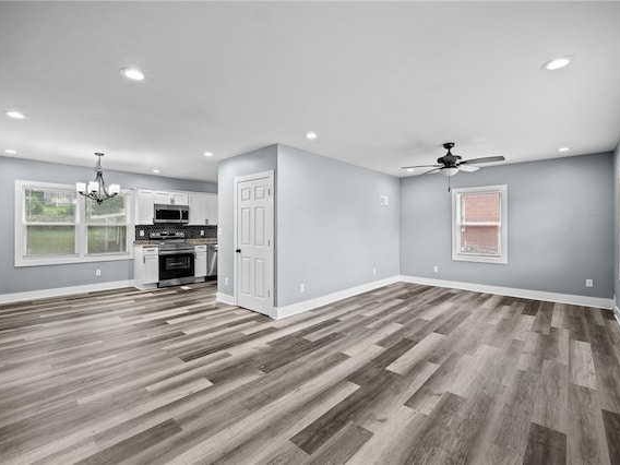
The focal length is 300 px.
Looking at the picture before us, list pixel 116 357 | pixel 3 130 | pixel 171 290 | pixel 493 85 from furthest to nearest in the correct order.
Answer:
pixel 171 290 → pixel 3 130 → pixel 116 357 → pixel 493 85

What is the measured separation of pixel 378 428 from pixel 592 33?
293 centimetres

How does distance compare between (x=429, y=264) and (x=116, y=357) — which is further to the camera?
(x=429, y=264)

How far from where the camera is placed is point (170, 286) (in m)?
6.84

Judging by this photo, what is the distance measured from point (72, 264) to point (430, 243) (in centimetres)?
752

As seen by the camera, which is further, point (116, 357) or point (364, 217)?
point (364, 217)

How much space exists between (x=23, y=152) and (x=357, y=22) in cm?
587

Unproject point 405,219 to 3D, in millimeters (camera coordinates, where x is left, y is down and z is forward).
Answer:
(-2329, -309, 7233)

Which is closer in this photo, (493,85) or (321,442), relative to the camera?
(321,442)

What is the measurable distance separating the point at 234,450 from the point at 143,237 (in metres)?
6.40

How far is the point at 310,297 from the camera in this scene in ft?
16.0

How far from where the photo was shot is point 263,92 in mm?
2745

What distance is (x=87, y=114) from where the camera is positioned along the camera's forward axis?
3.25 metres

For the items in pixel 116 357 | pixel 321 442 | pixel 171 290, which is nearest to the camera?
pixel 321 442

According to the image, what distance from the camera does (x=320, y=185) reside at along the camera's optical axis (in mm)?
5104

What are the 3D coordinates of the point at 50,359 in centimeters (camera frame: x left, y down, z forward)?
(266, 130, 306)

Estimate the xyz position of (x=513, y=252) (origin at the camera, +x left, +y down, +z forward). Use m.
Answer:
(-3.90, 0.38, 5.68)

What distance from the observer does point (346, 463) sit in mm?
1697

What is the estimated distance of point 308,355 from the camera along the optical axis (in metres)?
3.14

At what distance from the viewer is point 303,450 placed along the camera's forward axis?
180cm

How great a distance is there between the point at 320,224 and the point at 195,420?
3477 mm

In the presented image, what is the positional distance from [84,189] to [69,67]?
3.44m

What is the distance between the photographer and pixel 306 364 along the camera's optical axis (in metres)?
2.94
